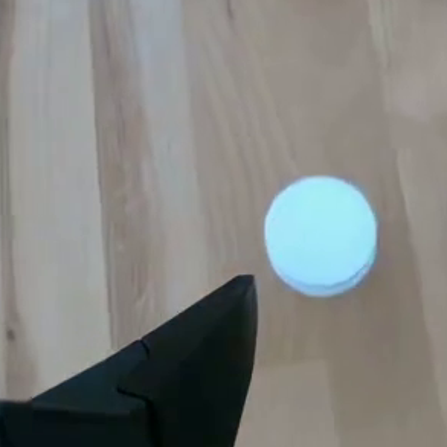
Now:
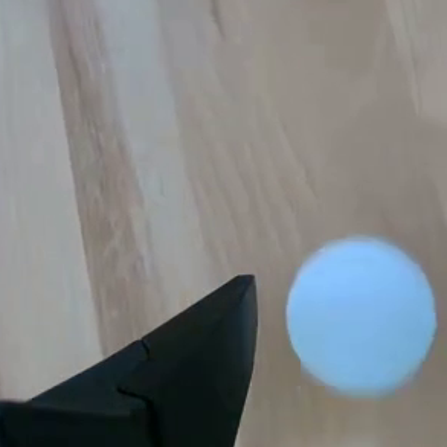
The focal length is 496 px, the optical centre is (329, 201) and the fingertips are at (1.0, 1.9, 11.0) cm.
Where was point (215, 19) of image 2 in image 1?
[229, 14]
